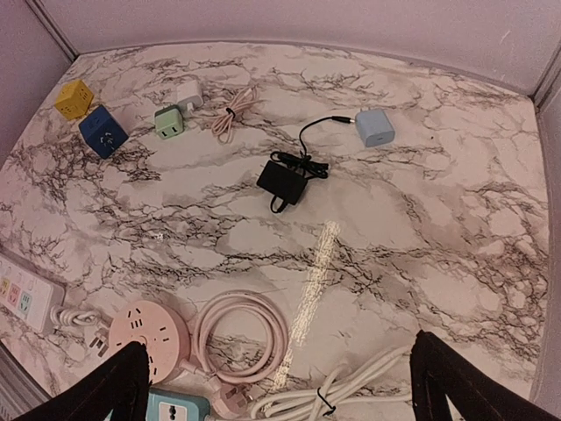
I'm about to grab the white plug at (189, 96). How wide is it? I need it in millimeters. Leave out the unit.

41

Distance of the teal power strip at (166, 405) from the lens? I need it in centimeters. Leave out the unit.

26.5

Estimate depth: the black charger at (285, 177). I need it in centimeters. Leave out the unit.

34.7

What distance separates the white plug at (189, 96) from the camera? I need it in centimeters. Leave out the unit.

45.1

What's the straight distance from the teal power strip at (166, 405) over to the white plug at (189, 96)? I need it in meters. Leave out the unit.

0.435

